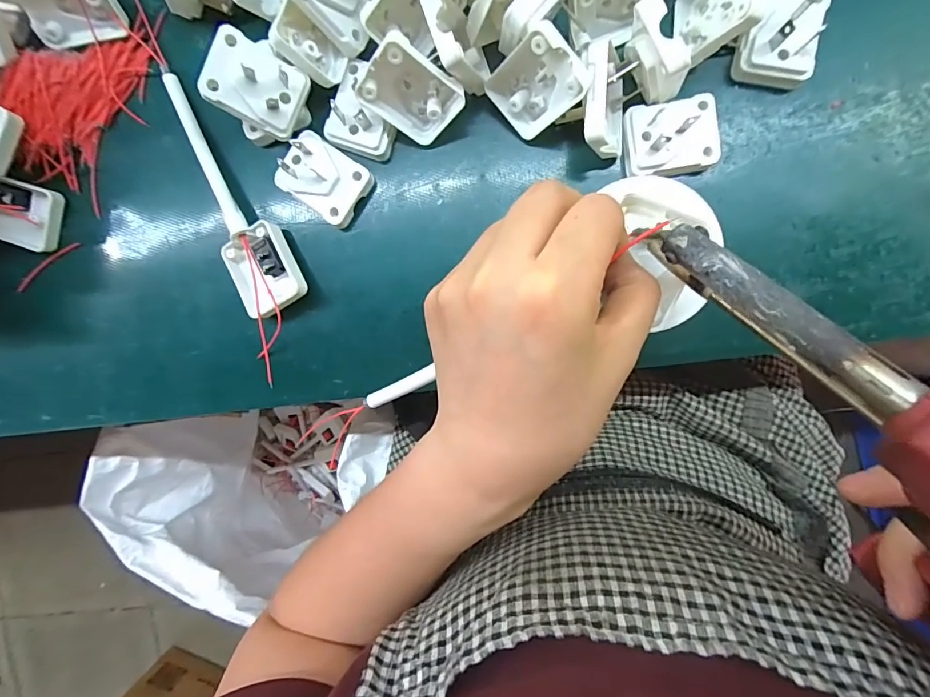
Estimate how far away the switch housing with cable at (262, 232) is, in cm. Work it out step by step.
Opposite edges: (170, 72), (283, 308)
Actual size ≈ 15.3 cm
Size in pixels = √((283 − 170)² + (308 − 72)²) = 262 px
Focal length ≈ 450 px
Depth = focal length × actual size ÷ size in pixels = 450 × 15.3 ÷ 262 = 26.3 cm
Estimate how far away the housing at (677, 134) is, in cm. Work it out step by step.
Opposite edges: (623, 134), (720, 134)
Actual size ≈ 5.3 cm
Size in pixels = 720 − 623 = 97 px
Depth = focal length × actual size ÷ size in pixels = 450 × 5.3 ÷ 97 = 24.6 cm
